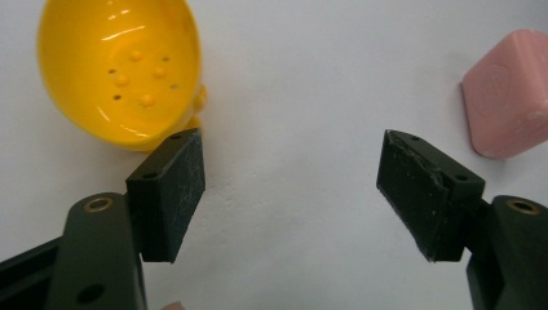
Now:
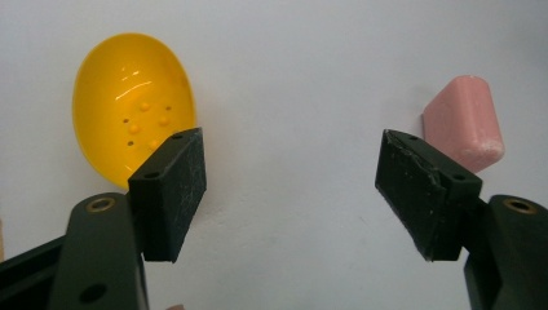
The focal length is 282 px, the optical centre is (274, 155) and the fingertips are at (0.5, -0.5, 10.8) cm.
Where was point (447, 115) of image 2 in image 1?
[501, 76]
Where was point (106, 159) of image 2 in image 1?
[85, 112]
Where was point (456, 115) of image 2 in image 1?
[516, 74]
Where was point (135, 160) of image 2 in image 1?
[122, 116]
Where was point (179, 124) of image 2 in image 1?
[178, 78]
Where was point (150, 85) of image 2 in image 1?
[143, 31]
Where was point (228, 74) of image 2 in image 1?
[236, 30]
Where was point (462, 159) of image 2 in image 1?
[525, 125]
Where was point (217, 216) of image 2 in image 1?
[225, 190]
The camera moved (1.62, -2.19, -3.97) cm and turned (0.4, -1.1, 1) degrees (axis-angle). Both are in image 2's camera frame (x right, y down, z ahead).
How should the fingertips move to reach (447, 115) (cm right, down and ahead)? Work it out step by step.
Match in image 1: (501, 76)
Lens distortion: small
With the camera's turn undone = (501, 76) rotated by (-0.4, 1.1, -1) degrees = (508, 73)
Shift in x = 508 - 447 = 61 px
Pixels from centre = 508 - 274 = 234 px
Depth = (focal length * move right - pixels from centre * move ahead) / shift = (282 * 1.62 - 234 * (-3.97)) / 61 = (456.84 - (-928.98)) / 61 = 1385.82 / 61 = 22.7 cm
Right of the camera ~ 14.1 cm
Down from the camera ~ -3.3 cm
Offset = (right, down, depth) - fingertips = (14.1, -3.3, 22.7) - (0.5, -0.5, 10.8) = (13.6, -2.8, 11.9) cm
Between the fingers? no
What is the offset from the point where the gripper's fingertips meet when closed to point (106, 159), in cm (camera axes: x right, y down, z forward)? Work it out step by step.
Match in image 1: (85, 112)
Lens distortion: small
With the camera's turn undone = (85, 112) rotated by (-0.4, 1.1, -1) degrees = (92, 118)
Shift in y = 118 - 159 = -41 px
Pixels from centre = 118 - 155 = -37 px
Depth = (focal length * move down - pixels from centre * move ahead) / shift = (282 * (-2.19) - (-37) * (-3.97)) / (-41) = (-617.58 - 146.89) / (-41) = -764.47 / (-41) = 18.6 cm
Right of the camera = (x - centre x) * depth / focal length = (106 - 274) * 18.6 / 282 = -11.1 cm
Down from the camera = (y - centre y) * depth / focal length = (159 - 155) * 18.6 / 282 = 0.3 cm
Offset = (right, down, depth) - fingertips = (-11.1, 0.3, 18.6) - (0.5, -0.5, 10.8) = (-11.6, 0.8, 7.8) cm
Between the fingers? no
